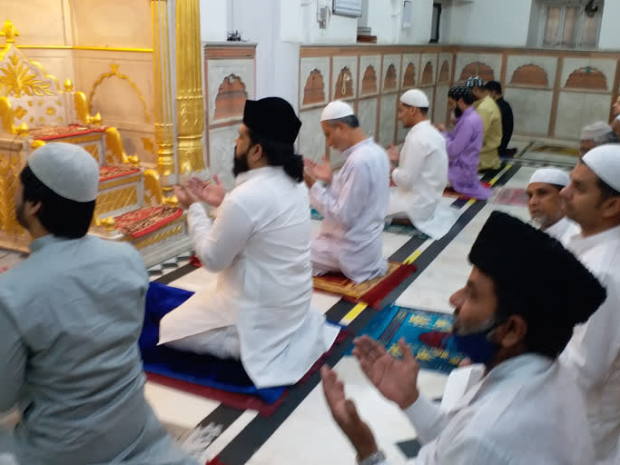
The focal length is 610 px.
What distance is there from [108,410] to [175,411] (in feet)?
3.41

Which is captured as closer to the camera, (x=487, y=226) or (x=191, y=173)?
(x=487, y=226)

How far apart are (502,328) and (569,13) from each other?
1097cm

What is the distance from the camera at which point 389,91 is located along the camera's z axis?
8.73 m

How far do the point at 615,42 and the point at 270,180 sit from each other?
8.91 meters

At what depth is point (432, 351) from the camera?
10.4 feet

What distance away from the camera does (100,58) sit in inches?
181

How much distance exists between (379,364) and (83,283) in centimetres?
73

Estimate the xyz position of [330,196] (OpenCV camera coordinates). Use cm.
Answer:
(13, -23, 397)

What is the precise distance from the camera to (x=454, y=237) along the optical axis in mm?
5192

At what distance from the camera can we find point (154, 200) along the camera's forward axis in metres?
4.60

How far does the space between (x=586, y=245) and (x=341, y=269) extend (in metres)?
2.22

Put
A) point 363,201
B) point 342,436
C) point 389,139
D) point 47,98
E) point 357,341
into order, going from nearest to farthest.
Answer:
point 357,341 → point 342,436 → point 363,201 → point 47,98 → point 389,139

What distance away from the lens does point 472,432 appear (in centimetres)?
109

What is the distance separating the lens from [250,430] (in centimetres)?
245

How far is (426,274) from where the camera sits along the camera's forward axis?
4.28 meters

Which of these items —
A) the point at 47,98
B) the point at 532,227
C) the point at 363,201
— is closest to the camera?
the point at 532,227

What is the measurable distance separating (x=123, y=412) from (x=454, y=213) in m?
4.51

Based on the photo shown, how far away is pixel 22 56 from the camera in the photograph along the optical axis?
443 centimetres

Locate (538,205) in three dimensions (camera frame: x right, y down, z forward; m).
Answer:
(1.12, -0.13, 3.03)

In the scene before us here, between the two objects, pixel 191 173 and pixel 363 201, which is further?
pixel 191 173

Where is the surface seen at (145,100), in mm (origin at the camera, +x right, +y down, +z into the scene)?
(-1201, -965, 4481)

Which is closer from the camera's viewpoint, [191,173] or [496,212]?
[496,212]
